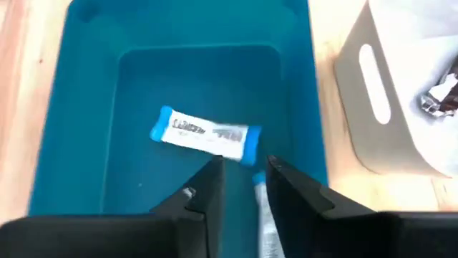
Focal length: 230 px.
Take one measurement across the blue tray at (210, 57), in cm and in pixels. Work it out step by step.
Physical span ≈ 18.2 cm
Edges: (49, 107), (317, 105)
Span in pixels = √((317 − 49)² + (107 − 105)²) = 268 px
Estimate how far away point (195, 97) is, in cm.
22.4
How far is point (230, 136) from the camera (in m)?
0.20
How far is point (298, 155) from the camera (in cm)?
19.4
